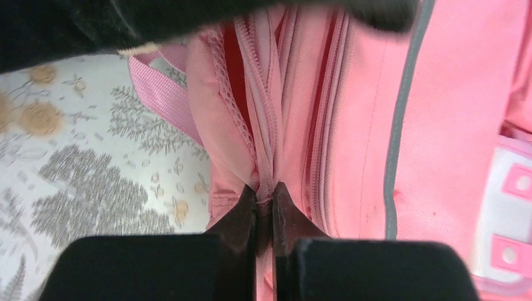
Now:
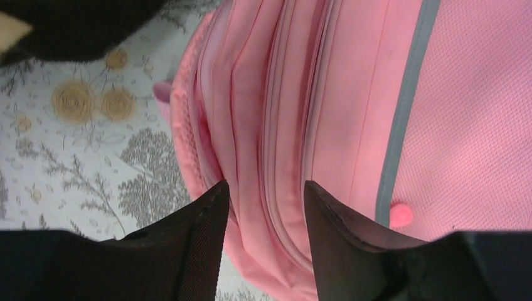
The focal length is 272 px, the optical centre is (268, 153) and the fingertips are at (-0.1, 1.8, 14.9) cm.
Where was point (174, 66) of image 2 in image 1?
[108, 88]
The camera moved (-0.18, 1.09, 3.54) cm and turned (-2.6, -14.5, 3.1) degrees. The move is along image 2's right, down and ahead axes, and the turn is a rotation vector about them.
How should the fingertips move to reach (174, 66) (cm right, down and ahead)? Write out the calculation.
In image 1: (108, 88)
Lens distortion: small
Without the rotation = (108, 88) rotated by (2.6, 14.5, -3.1) degrees = (186, 89)
Shift in y = 89 − 66 = 23 px
Pixels from centre = 89 − 153 = -64 px
Depth = (focal length × move down − pixels from centre × move ahead) / shift = (272 × 1.09 − (-64) × 3.54) / 23 = (296.48 − (-226.56)) / 23 = 523.04 / 23 = 22.7 cm
Right of the camera = (x − centre x) × depth / focal length = (174 − 268) × 22.7 / 272 = -7.8 cm
Down from the camera = (y − centre y) × depth / focal length = (66 − 153) × 22.7 / 272 = -7.3 cm
Offset = (right, down, depth) − fingertips = (-7.8, -7.3, 22.7) − (-0.1, 1.8, 14.9) = (-7.7, -9.1, 7.8) cm
Between the fingers? no
